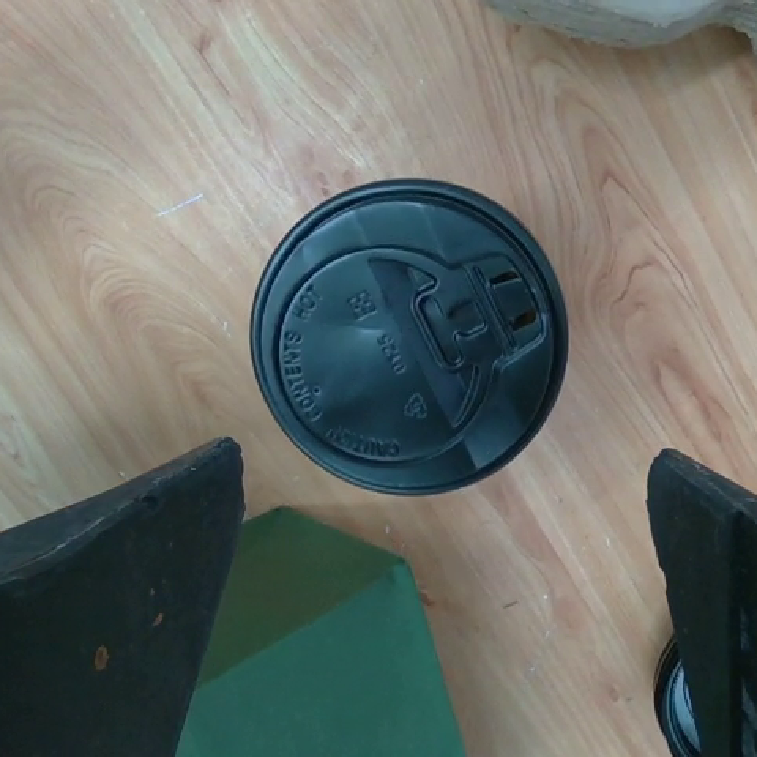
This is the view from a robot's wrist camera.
fingers to the lid at column 409, row 360 forward along the approach axis: 38 millimetres
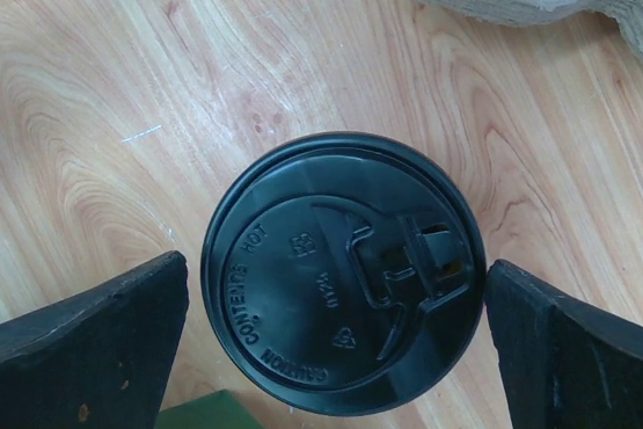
fingers to the grey moulded-pulp carrier at column 611, row 0 forward along the approach axis: 104 millimetres
